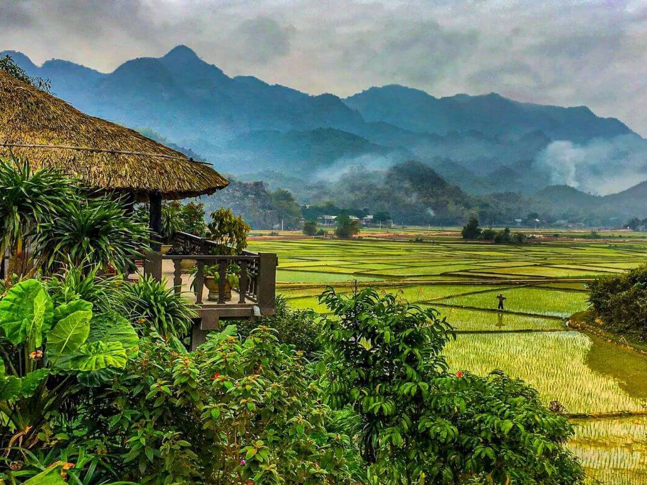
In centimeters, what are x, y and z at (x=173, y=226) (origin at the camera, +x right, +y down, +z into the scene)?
(-396, -42, 1548)

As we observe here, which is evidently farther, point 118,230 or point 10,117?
point 10,117

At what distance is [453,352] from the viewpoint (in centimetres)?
1626

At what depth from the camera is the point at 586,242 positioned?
2376 inches

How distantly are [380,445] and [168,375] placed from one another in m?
1.78

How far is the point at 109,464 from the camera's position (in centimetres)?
374

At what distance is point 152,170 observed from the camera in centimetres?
988

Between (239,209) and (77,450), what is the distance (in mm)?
61456

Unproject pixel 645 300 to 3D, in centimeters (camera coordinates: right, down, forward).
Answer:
(1144, 208, 1908)

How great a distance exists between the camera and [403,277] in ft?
97.7

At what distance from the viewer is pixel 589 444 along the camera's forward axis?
33.2 feet

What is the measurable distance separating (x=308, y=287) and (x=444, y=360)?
21.5 m

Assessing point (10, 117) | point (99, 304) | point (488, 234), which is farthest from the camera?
point (488, 234)

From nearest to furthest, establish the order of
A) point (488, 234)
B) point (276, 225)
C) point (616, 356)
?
point (616, 356)
point (488, 234)
point (276, 225)

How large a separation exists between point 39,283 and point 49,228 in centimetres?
365

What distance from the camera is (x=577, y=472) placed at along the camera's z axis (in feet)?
19.3

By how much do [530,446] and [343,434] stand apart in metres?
1.56

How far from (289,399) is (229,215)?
749 cm

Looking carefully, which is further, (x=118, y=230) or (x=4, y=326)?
(x=118, y=230)

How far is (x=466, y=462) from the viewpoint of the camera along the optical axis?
172 inches

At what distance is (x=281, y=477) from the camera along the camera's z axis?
10.5 feet

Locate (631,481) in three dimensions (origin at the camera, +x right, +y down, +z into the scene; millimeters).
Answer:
(4888, 3806, 8568)

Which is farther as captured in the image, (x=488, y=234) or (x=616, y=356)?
(x=488, y=234)
